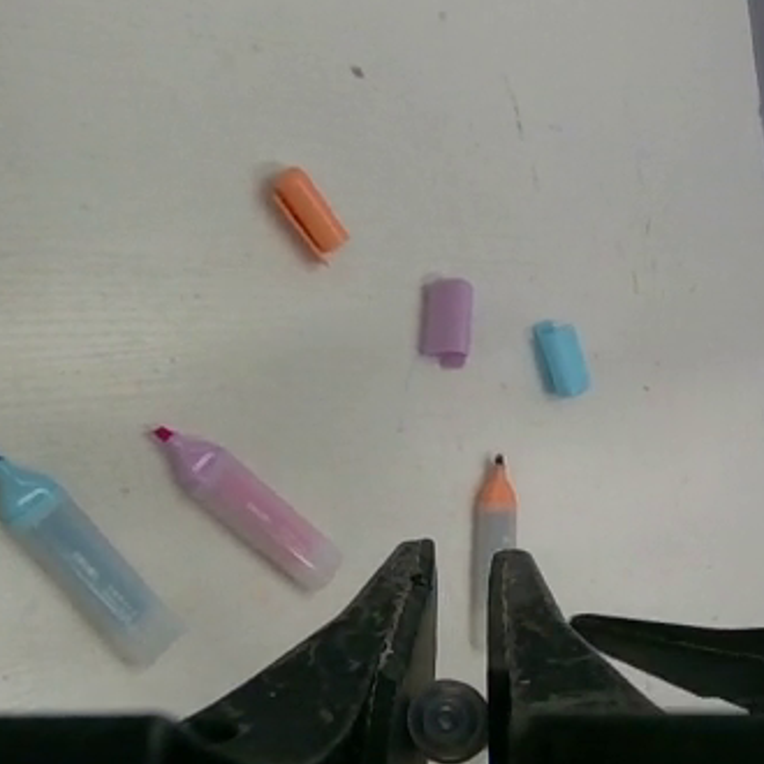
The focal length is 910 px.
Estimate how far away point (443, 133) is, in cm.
49.1
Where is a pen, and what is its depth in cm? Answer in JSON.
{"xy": [498, 501], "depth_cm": 50.3}
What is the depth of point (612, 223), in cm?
58.5
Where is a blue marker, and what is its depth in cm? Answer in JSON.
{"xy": [40, 515], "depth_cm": 33.8}
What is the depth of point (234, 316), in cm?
40.6
